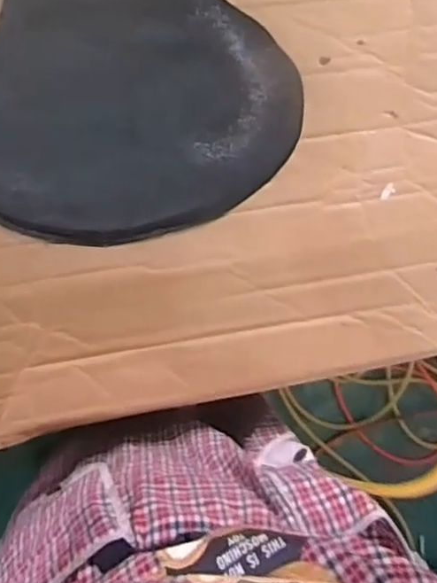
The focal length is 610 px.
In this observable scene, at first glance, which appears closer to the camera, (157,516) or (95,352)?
(157,516)

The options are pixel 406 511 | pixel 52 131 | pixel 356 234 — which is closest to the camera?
pixel 52 131

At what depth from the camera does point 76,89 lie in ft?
1.861

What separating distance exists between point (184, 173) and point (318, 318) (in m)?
0.204

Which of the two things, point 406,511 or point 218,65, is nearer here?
point 218,65

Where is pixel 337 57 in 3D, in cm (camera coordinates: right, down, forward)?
(12.8, -25.1, 62.6)

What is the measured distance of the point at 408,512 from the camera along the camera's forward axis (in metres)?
1.403

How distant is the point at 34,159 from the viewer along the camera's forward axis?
0.577 meters

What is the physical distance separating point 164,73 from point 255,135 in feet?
0.368

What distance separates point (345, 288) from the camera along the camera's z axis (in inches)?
25.07

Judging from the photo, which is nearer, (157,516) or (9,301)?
(157,516)

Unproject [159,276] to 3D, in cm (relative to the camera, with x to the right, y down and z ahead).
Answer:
(-5.9, -1.6, 60.5)

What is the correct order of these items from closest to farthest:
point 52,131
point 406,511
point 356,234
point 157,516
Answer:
1. point 157,516
2. point 52,131
3. point 356,234
4. point 406,511

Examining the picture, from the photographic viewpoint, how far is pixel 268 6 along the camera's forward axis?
2.042 feet

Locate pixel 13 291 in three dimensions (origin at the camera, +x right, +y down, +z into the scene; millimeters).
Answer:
(-201, -1, 596)

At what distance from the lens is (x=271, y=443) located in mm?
644

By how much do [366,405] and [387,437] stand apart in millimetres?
77

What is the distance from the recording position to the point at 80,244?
60.1cm

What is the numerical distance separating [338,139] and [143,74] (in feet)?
0.706

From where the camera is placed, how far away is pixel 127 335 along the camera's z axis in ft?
2.014

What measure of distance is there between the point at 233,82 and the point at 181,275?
20.5 centimetres

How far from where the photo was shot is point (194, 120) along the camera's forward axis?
60.2 cm

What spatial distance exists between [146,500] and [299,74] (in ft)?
1.404
